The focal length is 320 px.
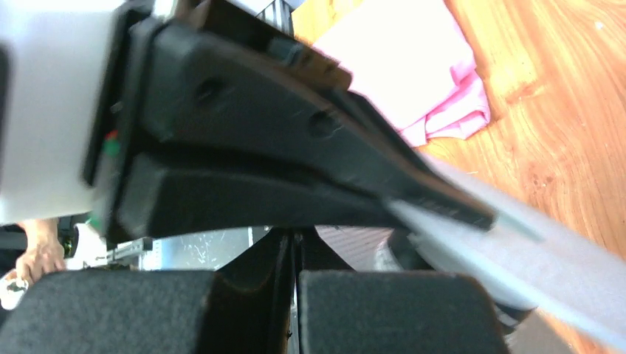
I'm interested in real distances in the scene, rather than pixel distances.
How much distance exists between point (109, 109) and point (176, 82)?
2.7cm

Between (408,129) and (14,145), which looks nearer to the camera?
(14,145)

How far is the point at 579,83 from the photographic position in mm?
295

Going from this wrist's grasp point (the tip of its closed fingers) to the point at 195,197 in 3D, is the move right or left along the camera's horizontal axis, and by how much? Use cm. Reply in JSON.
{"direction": "left", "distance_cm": 2.3}

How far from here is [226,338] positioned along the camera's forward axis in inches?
1.56

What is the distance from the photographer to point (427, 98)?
35.9cm

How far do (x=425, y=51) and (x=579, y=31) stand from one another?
5.54 inches

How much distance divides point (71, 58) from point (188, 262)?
679 mm

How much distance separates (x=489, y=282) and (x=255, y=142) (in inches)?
4.83

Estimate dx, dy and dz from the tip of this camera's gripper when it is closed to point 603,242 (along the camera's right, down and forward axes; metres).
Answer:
(0.255, 0.038, 0.118)

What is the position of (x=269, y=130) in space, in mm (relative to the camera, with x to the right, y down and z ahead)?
(-11, -12, 83)

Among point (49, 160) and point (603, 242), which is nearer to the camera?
point (49, 160)

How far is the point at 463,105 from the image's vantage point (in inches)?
13.42

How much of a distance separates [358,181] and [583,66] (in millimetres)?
327

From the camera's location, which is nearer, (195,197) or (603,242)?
(195,197)

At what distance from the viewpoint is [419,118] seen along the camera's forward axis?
37.4 centimetres

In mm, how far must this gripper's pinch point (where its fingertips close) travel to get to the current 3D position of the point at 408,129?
278

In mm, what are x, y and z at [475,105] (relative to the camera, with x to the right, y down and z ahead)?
(173, -73, 331)

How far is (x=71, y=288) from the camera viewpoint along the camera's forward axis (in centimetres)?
3.2

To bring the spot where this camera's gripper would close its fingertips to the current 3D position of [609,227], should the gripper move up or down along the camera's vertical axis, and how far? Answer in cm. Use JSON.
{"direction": "down", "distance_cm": 2.5}

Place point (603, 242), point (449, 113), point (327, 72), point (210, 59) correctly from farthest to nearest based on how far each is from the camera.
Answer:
point (449, 113) → point (603, 242) → point (327, 72) → point (210, 59)

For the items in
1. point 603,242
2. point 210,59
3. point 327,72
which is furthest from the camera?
point 603,242

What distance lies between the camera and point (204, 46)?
0.07 metres

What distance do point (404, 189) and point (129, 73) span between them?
0.276ft

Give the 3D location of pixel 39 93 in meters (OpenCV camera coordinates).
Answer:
(-0.062, -0.019, 0.073)

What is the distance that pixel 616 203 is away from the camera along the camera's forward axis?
266 mm

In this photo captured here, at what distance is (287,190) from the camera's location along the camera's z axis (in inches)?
3.72
